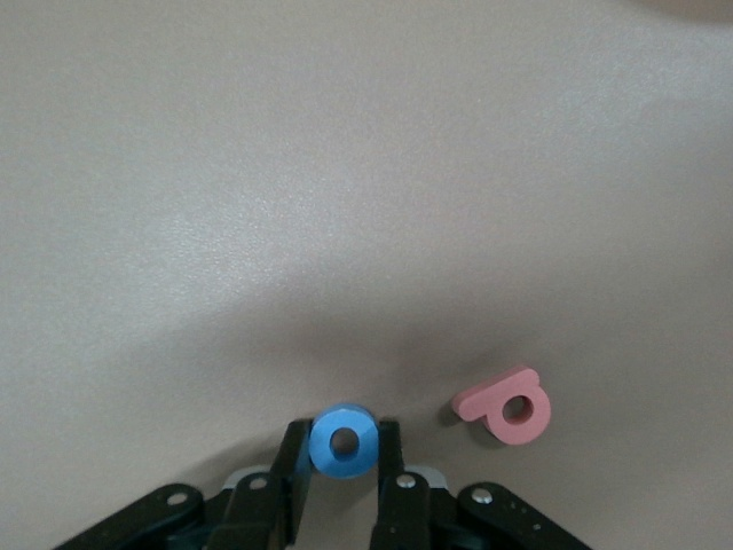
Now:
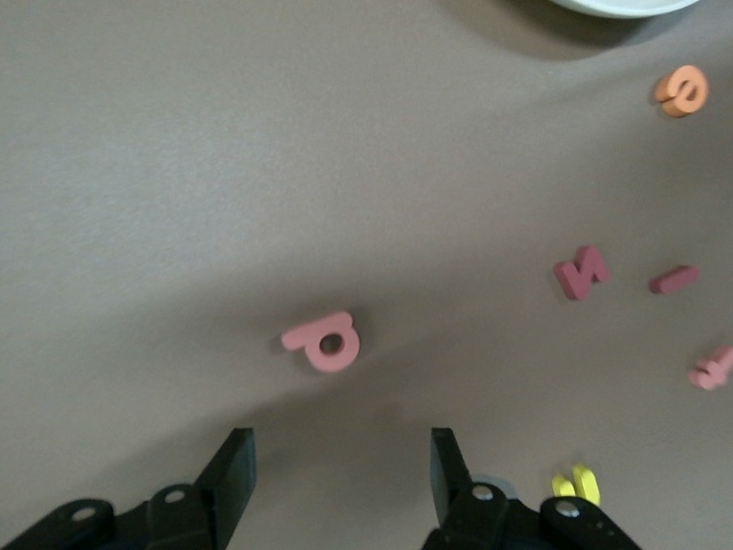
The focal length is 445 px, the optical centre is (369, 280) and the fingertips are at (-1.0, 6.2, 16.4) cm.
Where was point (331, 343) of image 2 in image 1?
[513, 407]
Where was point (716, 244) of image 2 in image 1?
out of view
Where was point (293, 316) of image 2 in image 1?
[465, 376]
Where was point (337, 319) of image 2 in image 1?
[521, 377]
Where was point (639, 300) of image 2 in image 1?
out of view
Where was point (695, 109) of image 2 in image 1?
out of view
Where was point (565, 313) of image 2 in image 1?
out of view
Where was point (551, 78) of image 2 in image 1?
out of view
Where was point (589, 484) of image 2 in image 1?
out of view
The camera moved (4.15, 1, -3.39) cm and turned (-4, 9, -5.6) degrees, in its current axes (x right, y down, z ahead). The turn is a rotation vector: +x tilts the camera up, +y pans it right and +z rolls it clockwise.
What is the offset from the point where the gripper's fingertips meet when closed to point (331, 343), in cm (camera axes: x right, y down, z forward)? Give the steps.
In image 1: (513, 407)
Lens distortion: small
With the camera's turn undone = (513, 407) rotated by (4, -9, 5.6) degrees = (426, 380)
Shift in x = 426 - 331 = 95 px
Pixels from centre = 426 - 369 = 57 px
Depth = (focal length * move right - pixels from centre * move ahead) / shift = (445 * 4.15 - 57 * (-3.39)) / 95 = (1846.75 - (-193.23)) / 95 = 2039.98 / 95 = 21.5 cm
Right of the camera = (x - centre x) * depth / focal length = (331 - 369) * 21.5 / 445 = -1.8 cm
Down from the camera = (y - centre y) * depth / focal length = (343 - 280) * 21.5 / 445 = 3.0 cm
Offset = (right, down, depth) - fingertips = (-1.8, 3.0, 21.5) - (-1.0, 6.2, 16.4) = (-0.8, -3.2, 5.1) cm
Between the fingers? no
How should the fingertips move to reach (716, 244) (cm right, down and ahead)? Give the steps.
In image 1: out of view, so can't triangulate
Estimated depth ≈ 27.0 cm
Right of the camera ≈ 21.3 cm
Down from the camera ≈ -2.2 cm
Offset = (right, down, depth) - fingertips = (21.3, -2.2, 27.0) - (-1.0, 6.2, 16.4) = (22.3, -8.4, 10.6) cm
Between the fingers? no
